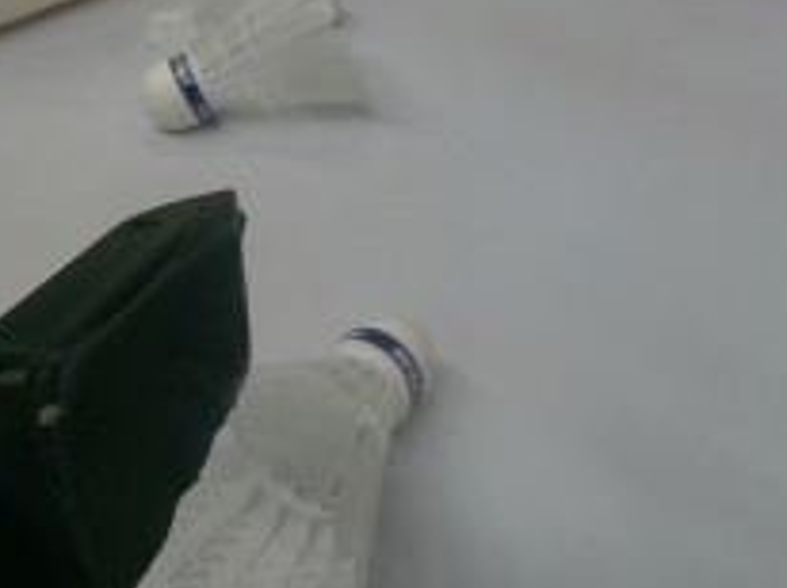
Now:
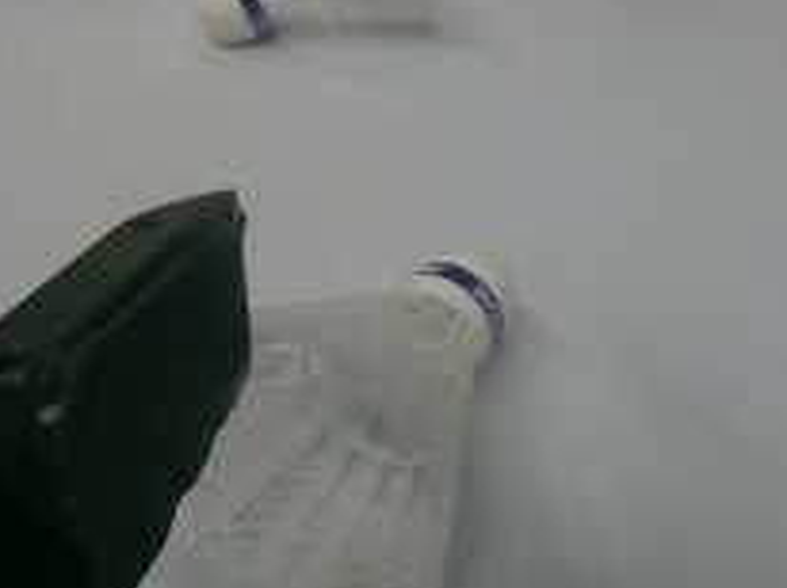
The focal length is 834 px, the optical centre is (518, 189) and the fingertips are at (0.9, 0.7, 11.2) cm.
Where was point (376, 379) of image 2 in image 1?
[306, 440]
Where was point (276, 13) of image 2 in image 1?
[217, 101]
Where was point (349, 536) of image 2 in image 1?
out of view
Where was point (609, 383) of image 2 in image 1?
[526, 431]
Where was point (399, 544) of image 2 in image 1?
out of view
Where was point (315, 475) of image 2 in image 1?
[248, 533]
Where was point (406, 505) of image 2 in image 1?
[332, 556]
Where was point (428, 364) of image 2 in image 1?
[351, 423]
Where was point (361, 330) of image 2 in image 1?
[282, 391]
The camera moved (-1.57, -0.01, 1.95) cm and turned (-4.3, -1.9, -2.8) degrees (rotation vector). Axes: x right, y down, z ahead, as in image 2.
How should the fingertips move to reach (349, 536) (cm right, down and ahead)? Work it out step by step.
Same point in image 1: out of view, so can't triangulate
Estimated depth ≈ 15.9 cm
Right of the camera = (x − centre x) × depth ÷ focal length = (349 − 518) × 15.9 ÷ 834 = -3.2 cm
Down from the camera = (y − centre y) × depth ÷ focal length = (536 − 189) × 15.9 ÷ 834 = 6.6 cm
Offset = (right, down, depth) − fingertips = (-3.2, 6.6, 15.9) − (0.9, 0.7, 11.2) = (-4.1, 5.9, 4.7) cm
Between the fingers? no
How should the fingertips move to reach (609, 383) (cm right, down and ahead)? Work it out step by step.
Same point in image 1: (526, 431)
Lens distortion: small
Without the rotation = (526, 431) rotated by (4.3, 1.9, 2.8) degrees = (543, 365)
Disparity in x = 543 − 609 = -66 px
Pixels from centre = 543 − 518 = 25 px
Depth = (focal length × move right − pixels from centre × move ahead) ÷ disparity = (834 × (-1.57) − 25 × 1.95) ÷ (-66) = (-1309.38 − 48.75) ÷ (-66) = -1358.13 ÷ (-66) = 20.6 cm
Right of the camera = (x − centre x) × depth ÷ focal length = (609 − 518) × 20.6 ÷ 834 = 2.2 cm
Down from the camera = (y − centre y) × depth ÷ focal length = (383 − 189) × 20.6 ÷ 834 = 4.8 cm
Offset = (right, down, depth) − fingertips = (2.2, 4.8, 20.6) − (0.9, 0.7, 11.2) = (1.3, 4.1, 9.4) cm
Between the fingers? no
